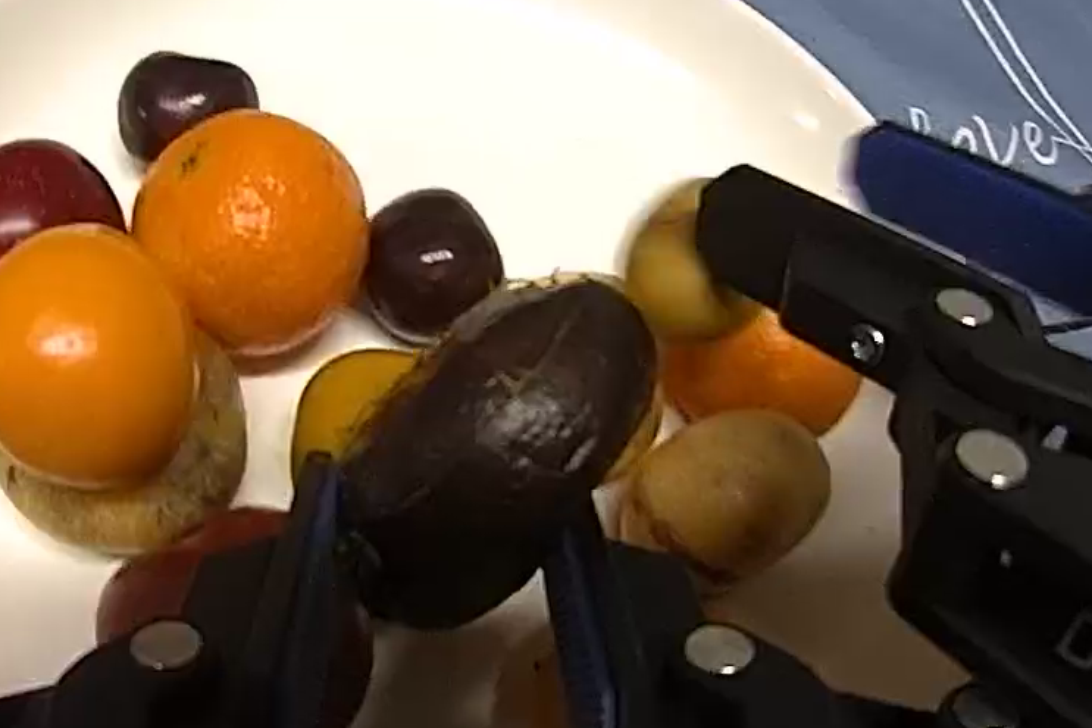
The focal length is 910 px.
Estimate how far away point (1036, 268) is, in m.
0.125
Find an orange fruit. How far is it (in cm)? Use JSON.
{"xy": [253, 212], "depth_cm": 15.3}
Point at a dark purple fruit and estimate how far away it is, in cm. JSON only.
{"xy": [171, 93], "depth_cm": 18.7}
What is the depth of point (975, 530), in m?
0.065
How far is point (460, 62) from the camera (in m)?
0.236
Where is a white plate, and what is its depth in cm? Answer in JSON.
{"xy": [522, 59], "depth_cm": 23.8}
